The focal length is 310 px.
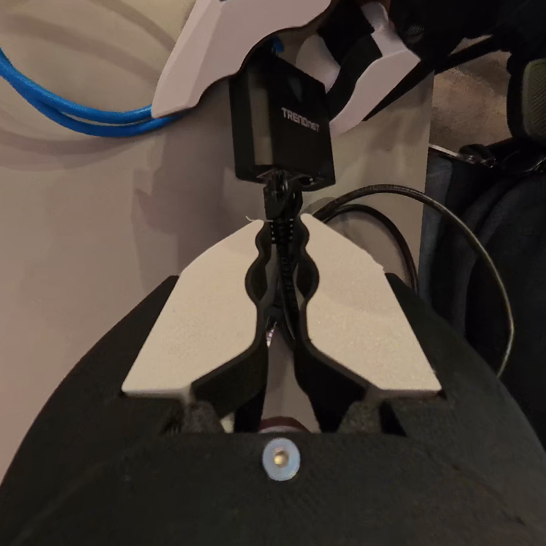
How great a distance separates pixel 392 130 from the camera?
25.8cm

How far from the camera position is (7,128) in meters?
0.15

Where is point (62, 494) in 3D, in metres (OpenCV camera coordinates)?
(-0.032, 0.034, 0.053)

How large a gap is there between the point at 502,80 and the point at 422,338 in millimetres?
1876

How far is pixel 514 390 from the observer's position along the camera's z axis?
0.26 metres

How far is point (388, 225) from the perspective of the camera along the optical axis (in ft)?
0.86

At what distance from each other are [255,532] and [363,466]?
18 mm

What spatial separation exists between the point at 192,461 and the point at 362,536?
2.6 centimetres

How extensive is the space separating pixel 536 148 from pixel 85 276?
1.174ft

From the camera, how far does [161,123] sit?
6.96 inches

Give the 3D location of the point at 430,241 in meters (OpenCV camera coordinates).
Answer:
(0.166, -0.035, 0.318)

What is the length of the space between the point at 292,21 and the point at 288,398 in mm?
234

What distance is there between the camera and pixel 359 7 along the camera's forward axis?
136 mm

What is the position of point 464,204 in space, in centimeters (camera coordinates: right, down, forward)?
(19.9, -7.3, 30.8)

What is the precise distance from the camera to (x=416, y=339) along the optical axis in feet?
0.24

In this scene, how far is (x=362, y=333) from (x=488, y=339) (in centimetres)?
26.7

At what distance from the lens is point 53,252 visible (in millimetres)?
169

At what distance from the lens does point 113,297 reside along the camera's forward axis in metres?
0.18
